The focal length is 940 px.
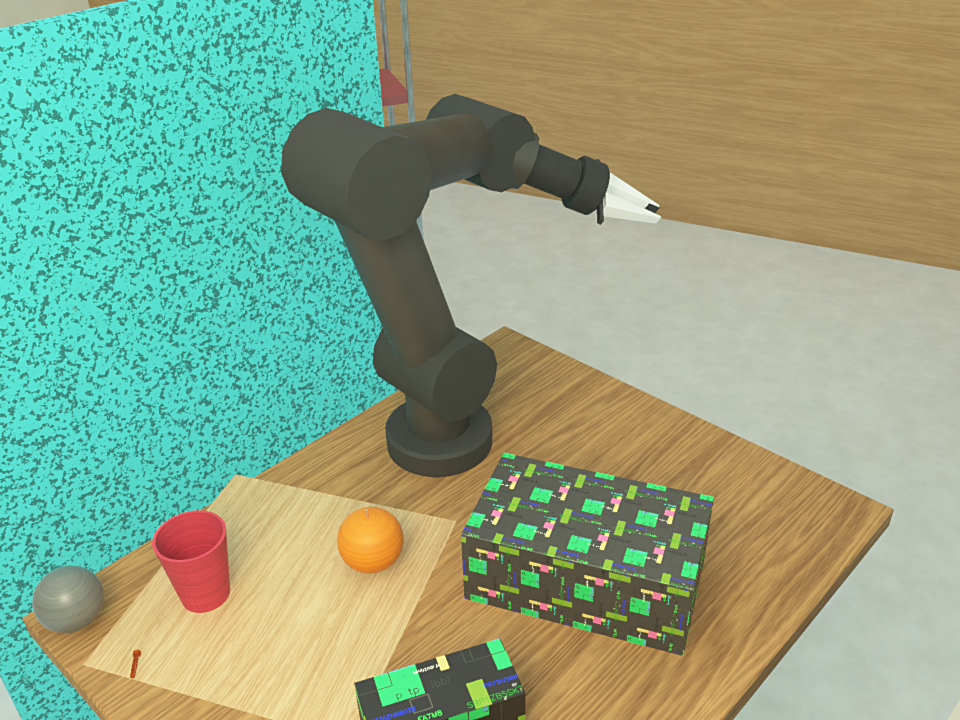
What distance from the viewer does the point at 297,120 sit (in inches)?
51.21

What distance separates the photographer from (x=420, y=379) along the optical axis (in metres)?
1.058

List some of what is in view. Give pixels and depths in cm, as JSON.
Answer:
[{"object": "cup", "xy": [200, 573], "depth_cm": 92.8}, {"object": "ball", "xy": [68, 599], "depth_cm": 91.5}]

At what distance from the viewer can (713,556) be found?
3.324 ft

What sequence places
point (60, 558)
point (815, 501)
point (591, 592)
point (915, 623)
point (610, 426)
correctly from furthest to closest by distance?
point (915, 623), point (60, 558), point (610, 426), point (815, 501), point (591, 592)

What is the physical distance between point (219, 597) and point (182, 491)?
47.0 cm

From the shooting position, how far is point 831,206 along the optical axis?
2.908m

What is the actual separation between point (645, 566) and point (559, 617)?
0.116m

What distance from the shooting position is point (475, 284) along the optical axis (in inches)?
112.22

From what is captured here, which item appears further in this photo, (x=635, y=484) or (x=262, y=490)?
(x=262, y=490)

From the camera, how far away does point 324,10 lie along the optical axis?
1.266 meters

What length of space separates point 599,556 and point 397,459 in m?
0.335

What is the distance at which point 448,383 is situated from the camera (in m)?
1.059

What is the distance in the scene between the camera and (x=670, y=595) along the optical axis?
86.7 cm

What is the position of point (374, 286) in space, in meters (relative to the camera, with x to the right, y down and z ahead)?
(-0.110, -0.077, 0.978)

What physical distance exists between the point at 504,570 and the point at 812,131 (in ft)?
7.565

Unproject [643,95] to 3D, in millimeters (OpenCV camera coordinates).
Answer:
(522, -845, 2988)

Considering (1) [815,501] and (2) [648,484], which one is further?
(1) [815,501]
